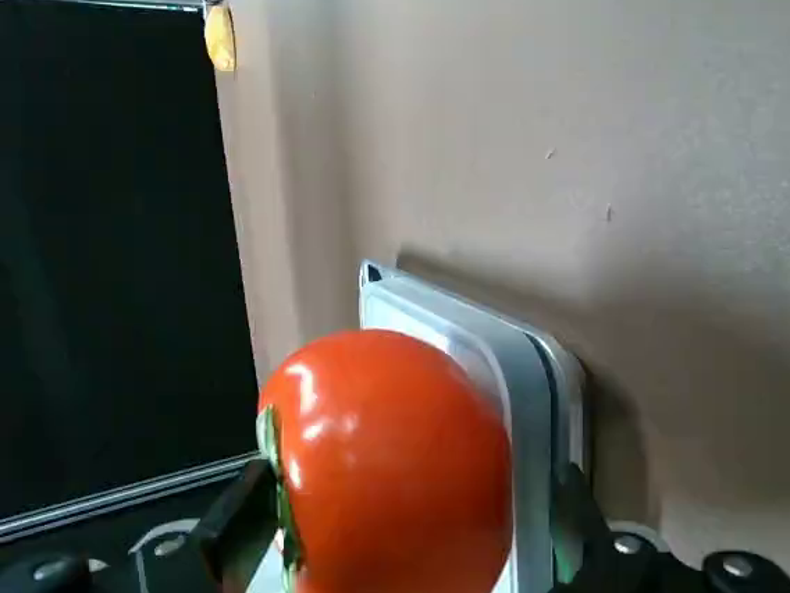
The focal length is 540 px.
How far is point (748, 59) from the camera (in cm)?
11.4
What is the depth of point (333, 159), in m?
0.417
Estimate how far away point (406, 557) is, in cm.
12.1
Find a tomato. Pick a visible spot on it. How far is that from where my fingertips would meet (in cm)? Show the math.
Where the fingertips would meet: at (417, 472), depth ≈ 15.6 cm
Tomato: at (391, 454), depth ≈ 12.3 cm
Ahead = object depth − fingertip depth = 12.3 − 15.6 = -3.3 cm
Right of the fingertips ≈ -0.4 cm
Down from the fingertips ≈ -1.6 cm
Total distance = √(ahead² + right² + down²) = √((-3.3)² + (-0.4)² + (-1.6)²) = 3.7 cm
